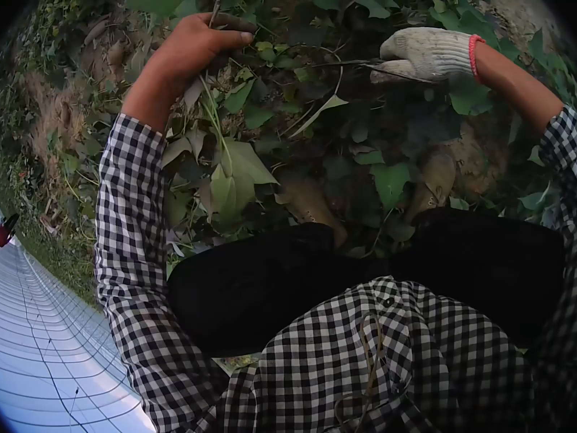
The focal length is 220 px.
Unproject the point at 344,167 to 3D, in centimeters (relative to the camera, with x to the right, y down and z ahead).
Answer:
(8.7, -7.8, 33.6)

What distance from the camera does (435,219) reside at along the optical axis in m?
0.335

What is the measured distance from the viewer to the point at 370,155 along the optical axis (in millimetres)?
309

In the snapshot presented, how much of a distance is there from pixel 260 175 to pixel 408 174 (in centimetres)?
22.7

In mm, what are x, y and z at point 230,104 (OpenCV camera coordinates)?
(-100, -197, 342)

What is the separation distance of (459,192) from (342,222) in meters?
0.310

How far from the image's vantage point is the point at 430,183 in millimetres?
399

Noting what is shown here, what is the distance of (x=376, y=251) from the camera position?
0.505 m

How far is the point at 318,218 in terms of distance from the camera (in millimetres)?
486

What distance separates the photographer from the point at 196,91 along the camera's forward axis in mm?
188

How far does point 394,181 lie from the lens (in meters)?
0.307

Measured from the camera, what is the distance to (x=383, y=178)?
0.310m

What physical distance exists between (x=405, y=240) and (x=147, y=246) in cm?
46.0

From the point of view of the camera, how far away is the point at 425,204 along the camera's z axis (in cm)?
40.4

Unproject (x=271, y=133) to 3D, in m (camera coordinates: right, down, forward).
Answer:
(-0.031, -0.155, 0.393)

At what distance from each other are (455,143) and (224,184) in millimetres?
483
